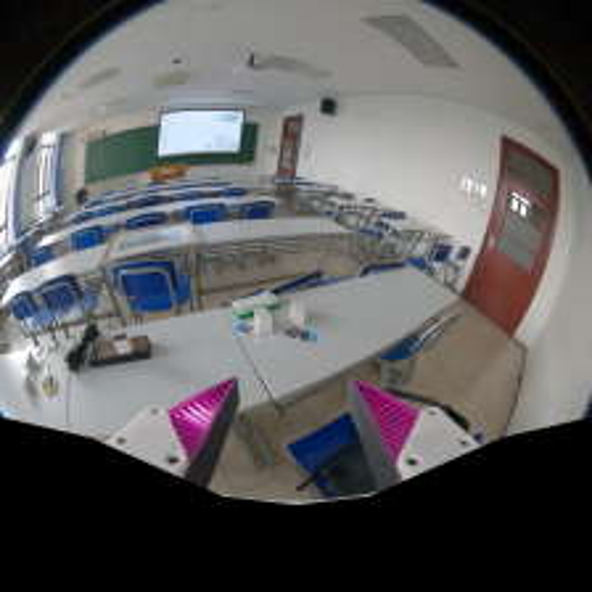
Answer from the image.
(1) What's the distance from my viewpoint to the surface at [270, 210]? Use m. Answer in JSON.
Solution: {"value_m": 2.30}
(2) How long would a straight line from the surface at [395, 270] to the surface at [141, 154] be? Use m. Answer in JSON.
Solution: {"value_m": 6.87}
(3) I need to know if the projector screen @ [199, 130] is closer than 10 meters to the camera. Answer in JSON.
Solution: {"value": true}
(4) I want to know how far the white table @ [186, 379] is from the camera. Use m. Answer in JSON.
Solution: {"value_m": 0.52}
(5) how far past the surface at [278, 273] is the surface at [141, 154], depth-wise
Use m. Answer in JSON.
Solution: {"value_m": 1.68}
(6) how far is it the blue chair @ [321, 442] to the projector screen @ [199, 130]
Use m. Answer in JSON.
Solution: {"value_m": 7.34}
